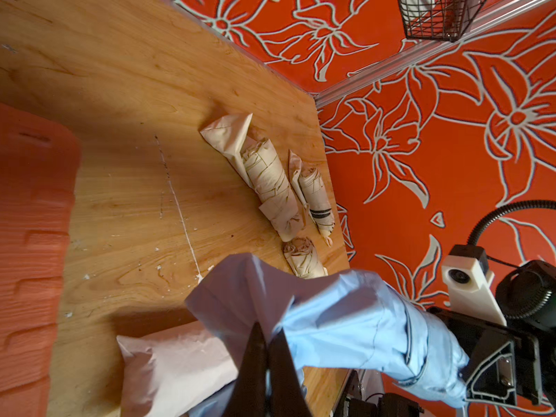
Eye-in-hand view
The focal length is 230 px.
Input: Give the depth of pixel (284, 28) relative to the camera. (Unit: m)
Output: about 0.472 metres
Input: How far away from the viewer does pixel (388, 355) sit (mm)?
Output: about 197 millimetres
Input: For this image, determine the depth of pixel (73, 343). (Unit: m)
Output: about 0.184 metres
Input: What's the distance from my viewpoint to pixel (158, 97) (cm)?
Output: about 28.4 centimetres
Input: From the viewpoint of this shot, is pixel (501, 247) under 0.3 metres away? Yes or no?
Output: no
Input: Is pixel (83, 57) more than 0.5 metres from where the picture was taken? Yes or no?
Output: no
